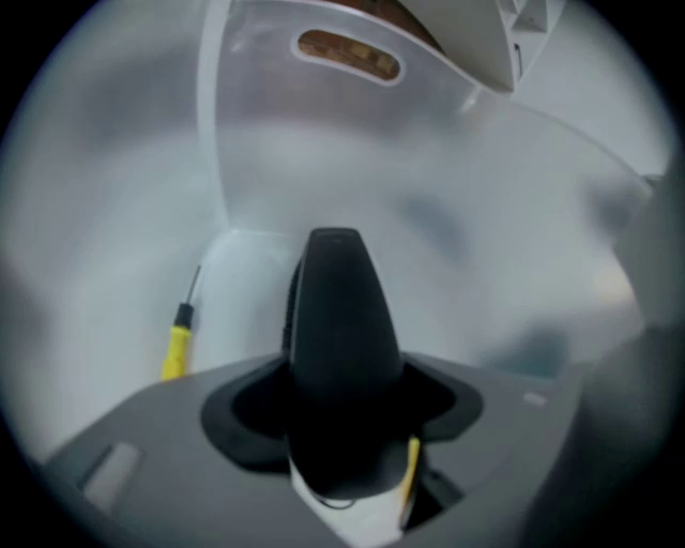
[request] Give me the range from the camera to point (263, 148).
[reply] 139mm
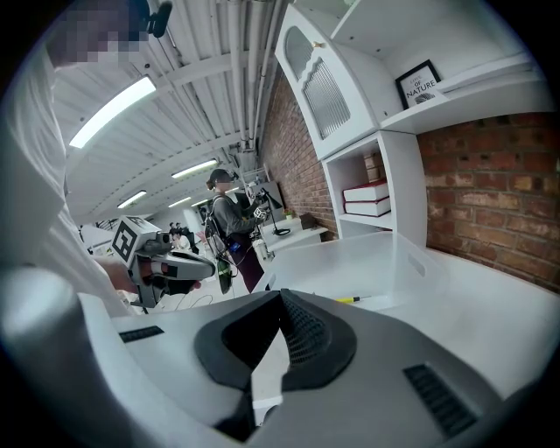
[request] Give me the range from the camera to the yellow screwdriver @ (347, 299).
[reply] 384mm
